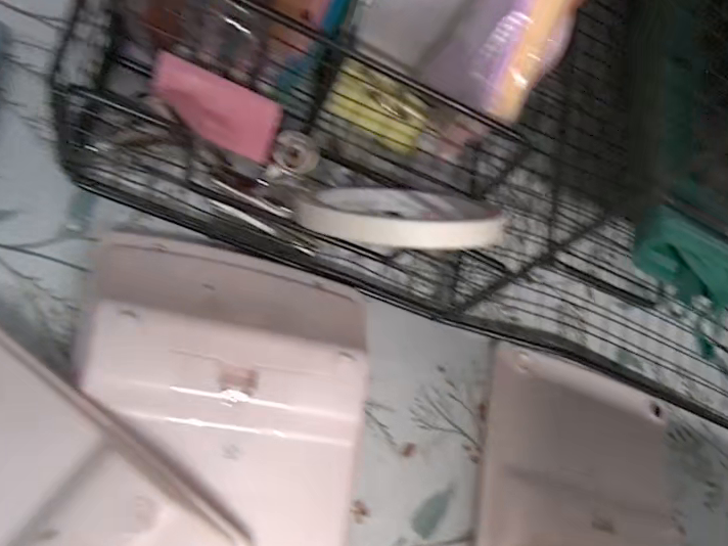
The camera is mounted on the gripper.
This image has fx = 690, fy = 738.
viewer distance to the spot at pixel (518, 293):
38.2 cm
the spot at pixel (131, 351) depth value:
26.8 cm
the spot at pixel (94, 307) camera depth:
27.1 cm
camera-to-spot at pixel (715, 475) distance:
39.4 cm
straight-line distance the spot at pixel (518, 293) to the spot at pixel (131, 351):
20.9 cm
